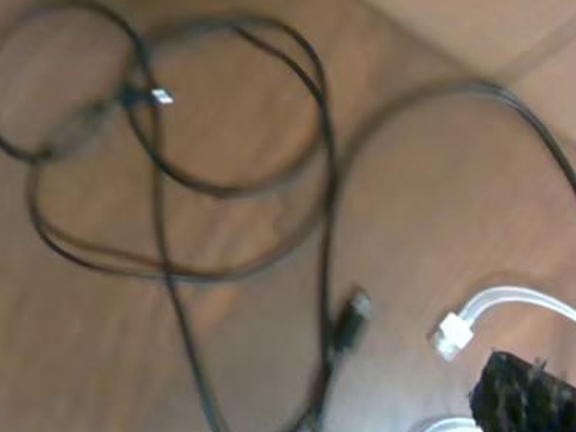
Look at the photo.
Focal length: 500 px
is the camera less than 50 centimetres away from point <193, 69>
Yes.
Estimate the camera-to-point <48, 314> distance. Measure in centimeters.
35.1
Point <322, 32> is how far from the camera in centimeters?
38.1
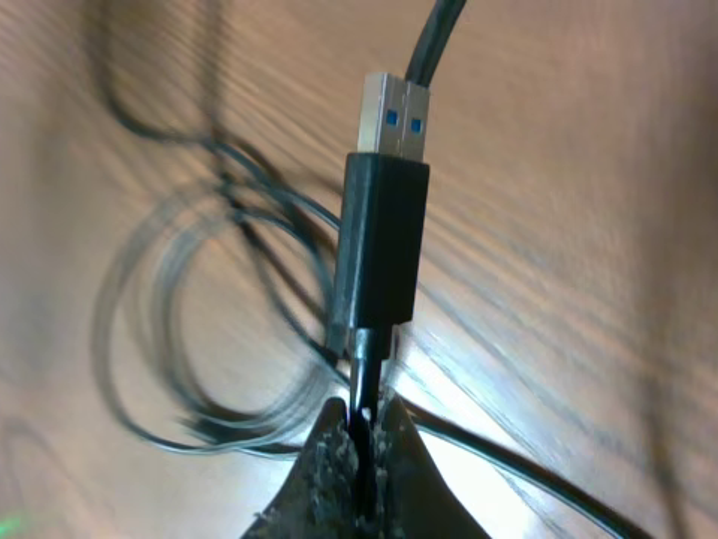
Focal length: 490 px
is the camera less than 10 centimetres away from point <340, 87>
No.
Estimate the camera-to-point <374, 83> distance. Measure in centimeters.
8.5
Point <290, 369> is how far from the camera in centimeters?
23.1
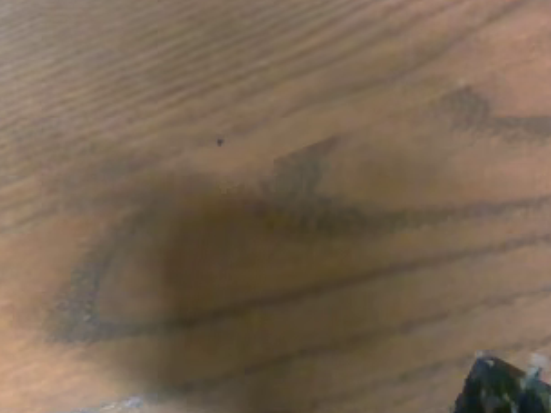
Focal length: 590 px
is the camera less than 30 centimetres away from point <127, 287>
Yes.
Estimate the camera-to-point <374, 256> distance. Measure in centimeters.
22.3
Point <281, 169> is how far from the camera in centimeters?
23.4
